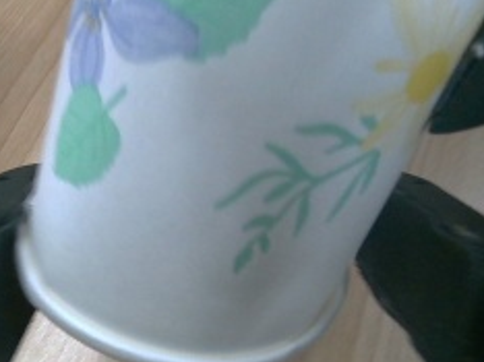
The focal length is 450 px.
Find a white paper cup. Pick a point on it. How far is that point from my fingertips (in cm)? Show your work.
Where the fingertips would meet: at (218, 208), depth ≈ 11.2 cm
White paper cup: at (259, 65), depth ≈ 5.0 cm
Ahead = object depth - fingertip depth = 5.0 - 11.2 = -6.2 cm
Right of the fingertips ≈ -0.1 cm
Down from the fingertips ≈ -1.7 cm
Straight-line distance = √(ahead² + right² + down²) = √((-6.2)² + (-0.1)² + (-1.7)²) = 6.4 cm
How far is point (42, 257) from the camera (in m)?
0.068
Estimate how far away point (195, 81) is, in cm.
5.2
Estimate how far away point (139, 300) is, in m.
0.066
